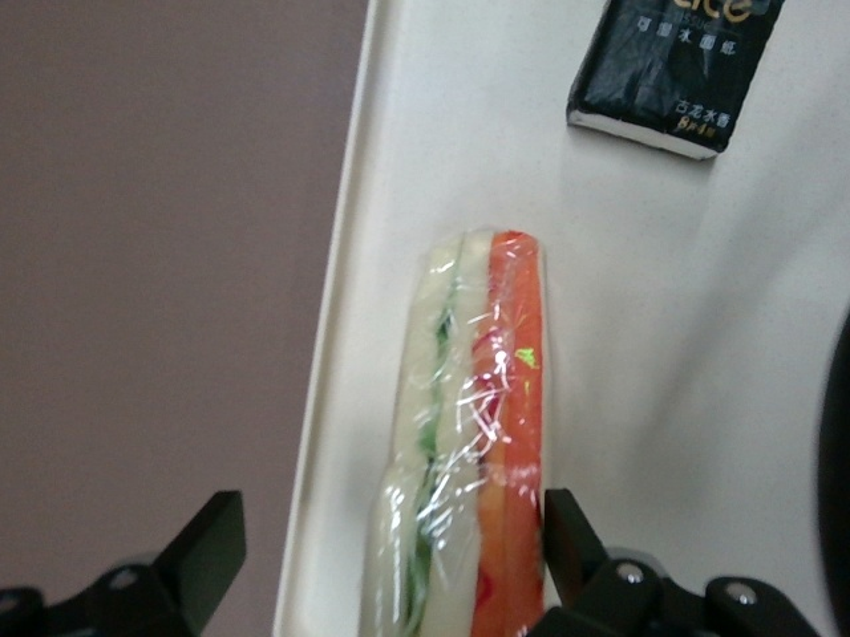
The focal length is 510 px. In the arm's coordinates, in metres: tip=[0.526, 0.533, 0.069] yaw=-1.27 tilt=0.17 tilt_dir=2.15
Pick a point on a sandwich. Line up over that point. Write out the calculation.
Sandwich: pixel (470, 438)
Spot straight below the gripper: (398, 494)
Offset right in the image ≈ 0.022 m
Offset up in the image ≈ 0.017 m
Image right, in the arm's axes = (cos(yaw), sin(yaw)) = (cos(-1.27), sin(-1.27)) = (0.296, -0.955)
Image up, in the arm's axes = (-sin(yaw), cos(yaw)) = (0.955, 0.296)
Move = offset right * image right + offset up * image up = 0.022 * (0.296, -0.955) + 0.017 * (0.955, 0.296) = (0.023, -0.016) m
Target = tip + move = (0.526, 0.533) + (0.023, -0.016) = (0.549, 0.517) m
Distance to move = sqrt(0.023^2 + (-0.016)^2) = 0.028 m
Lined up to begin with (within 0.02 m)? 0.028 >= 0.02, so no
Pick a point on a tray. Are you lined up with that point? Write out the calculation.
Tray: pixel (638, 333)
Spot straight below the gripper: (398, 494)
Offset right in the image ≈ 0.083 m
Offset up in the image ≈ 0.037 m
Image right, in the arm's axes = (cos(yaw), sin(yaw)) = (cos(-1.27), sin(-1.27)) = (0.296, -0.955)
Image up, in the arm's axes = (-sin(yaw), cos(yaw)) = (0.955, 0.296)
Move = offset right * image right + offset up * image up = 0.083 * (0.296, -0.955) + 0.037 * (0.955, 0.296) = (0.060, -0.068) m
Target = tip + move = (0.526, 0.533) + (0.060, -0.068) = (0.586, 0.465) m
Distance to move = sqrt(0.060^2 + (-0.068)^2) = 0.091 m
Lined up (within 0.02 m)? 0.091 >= 0.02, so no
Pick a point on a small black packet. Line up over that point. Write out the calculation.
Small black packet: pixel (678, 65)
Spot straight below the gripper: (398, 494)
Offset right in the image ≈ 0.085 m
Offset up in the image ≈ 0.130 m
Image right, in the arm's axes = (cos(yaw), sin(yaw)) = (cos(-1.27), sin(-1.27)) = (0.296, -0.955)
Image up, in the arm's axes = (-sin(yaw), cos(yaw)) = (0.955, 0.296)
Move = offset right * image right + offset up * image up = 0.085 * (0.296, -0.955) + 0.130 * (0.955, 0.296) = (0.149, -0.043) m
Target = tip + move = (0.526, 0.533) + (0.149, -0.043) = (0.675, 0.490) m
Distance to move = sqrt(0.149^2 + (-0.043)^2) = 0.155 m
Lined up to begin with (within 0.02 m)? 0.155 >= 0.02, so no
